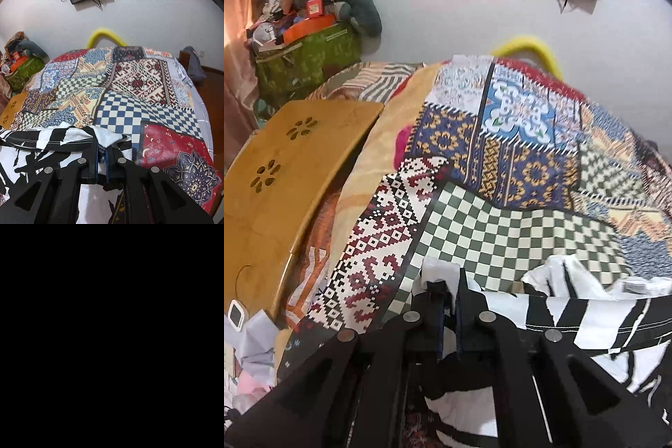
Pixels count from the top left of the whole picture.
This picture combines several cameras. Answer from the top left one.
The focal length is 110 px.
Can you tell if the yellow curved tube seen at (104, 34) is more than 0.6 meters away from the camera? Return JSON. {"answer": true}
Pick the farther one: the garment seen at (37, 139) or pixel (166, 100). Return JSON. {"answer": "pixel (166, 100)"}
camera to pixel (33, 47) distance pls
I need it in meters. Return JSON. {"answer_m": 0.943}
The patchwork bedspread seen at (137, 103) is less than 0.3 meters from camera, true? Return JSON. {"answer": true}
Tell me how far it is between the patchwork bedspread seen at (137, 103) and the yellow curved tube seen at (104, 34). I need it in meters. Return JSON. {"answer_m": 1.127}
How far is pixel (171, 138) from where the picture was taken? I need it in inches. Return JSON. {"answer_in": 5.7}
